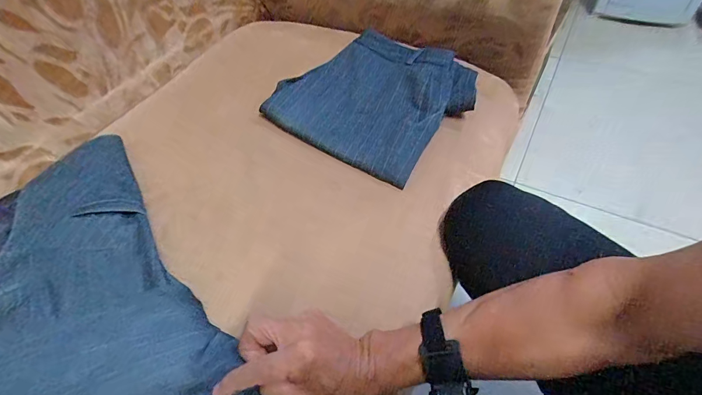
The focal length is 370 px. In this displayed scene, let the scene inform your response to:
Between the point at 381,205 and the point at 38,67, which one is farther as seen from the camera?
the point at 38,67

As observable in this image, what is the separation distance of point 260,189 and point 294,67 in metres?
0.294

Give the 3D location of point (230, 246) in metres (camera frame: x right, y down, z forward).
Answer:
(-0.154, 0.063, 0.474)

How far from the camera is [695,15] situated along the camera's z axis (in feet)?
4.275

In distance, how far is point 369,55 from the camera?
61.3cm

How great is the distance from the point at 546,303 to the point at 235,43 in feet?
2.413

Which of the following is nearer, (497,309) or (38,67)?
(497,309)

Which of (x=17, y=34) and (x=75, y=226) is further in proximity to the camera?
(x=17, y=34)

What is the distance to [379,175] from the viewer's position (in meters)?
0.522

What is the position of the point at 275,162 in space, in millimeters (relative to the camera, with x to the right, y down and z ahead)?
(-111, -52, 546)

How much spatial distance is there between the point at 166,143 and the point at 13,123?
217 mm

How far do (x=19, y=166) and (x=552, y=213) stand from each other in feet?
2.587

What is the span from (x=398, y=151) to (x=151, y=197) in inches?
14.05

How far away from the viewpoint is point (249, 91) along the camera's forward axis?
2.195 feet

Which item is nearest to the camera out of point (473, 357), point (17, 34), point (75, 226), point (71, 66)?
point (473, 357)

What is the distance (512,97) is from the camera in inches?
26.81

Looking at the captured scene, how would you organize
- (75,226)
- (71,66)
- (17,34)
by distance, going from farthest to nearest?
(71,66) → (17,34) → (75,226)

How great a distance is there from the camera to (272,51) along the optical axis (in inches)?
28.90

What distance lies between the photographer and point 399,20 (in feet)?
2.620

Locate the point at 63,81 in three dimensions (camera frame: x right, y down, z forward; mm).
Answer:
(-470, -189, 606)

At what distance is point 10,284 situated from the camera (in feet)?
1.342

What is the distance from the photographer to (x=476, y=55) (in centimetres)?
71.9

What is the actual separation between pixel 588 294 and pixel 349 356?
0.206 meters
